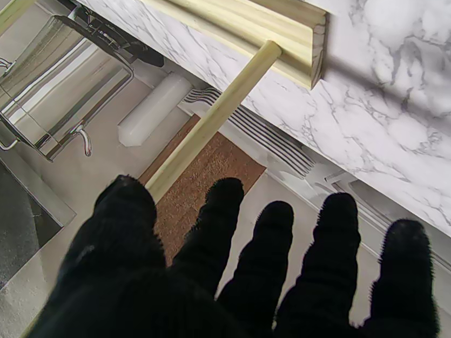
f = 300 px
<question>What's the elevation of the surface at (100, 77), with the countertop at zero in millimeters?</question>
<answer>97</answer>
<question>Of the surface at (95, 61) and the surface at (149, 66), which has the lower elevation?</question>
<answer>surface at (149, 66)</answer>
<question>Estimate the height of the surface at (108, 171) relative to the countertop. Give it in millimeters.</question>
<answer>223</answer>
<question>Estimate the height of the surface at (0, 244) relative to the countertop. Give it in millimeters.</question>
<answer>429</answer>
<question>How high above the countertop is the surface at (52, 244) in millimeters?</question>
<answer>370</answer>
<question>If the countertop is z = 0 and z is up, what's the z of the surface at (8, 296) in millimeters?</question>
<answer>473</answer>
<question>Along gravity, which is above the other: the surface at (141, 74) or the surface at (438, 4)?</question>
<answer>surface at (141, 74)</answer>
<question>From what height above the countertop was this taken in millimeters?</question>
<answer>124</answer>
